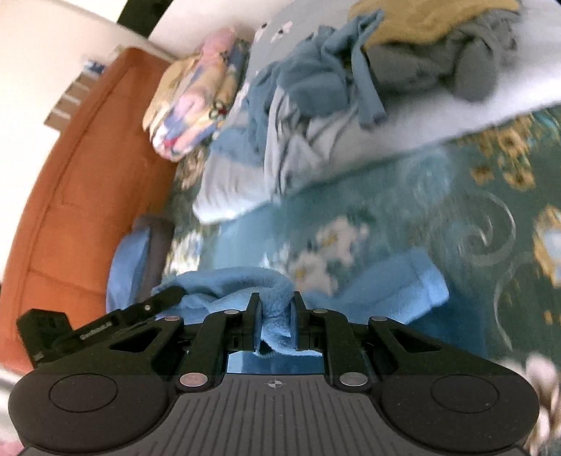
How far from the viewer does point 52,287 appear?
72.2 centimetres

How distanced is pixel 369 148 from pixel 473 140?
158mm

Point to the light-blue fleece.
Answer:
(404, 284)

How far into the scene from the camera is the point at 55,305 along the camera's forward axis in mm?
713

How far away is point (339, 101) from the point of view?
401 millimetres

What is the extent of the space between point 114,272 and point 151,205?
1.223 feet

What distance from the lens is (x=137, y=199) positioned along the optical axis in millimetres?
1053

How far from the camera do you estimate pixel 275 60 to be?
80.0 centimetres

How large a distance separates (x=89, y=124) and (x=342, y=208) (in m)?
1.210

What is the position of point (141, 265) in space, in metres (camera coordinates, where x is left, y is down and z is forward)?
(0.469, 0.123, 0.824)

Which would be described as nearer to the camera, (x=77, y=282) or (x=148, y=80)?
(x=77, y=282)

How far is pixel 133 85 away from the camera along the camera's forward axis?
1.135 meters

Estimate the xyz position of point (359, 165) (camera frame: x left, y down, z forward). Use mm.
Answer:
(-125, -99, 407)

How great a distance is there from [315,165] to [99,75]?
1.521 m

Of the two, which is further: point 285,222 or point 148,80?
point 148,80

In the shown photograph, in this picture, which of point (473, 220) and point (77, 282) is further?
point (77, 282)

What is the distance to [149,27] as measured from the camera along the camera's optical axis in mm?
1277

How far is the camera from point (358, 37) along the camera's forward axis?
0.370m
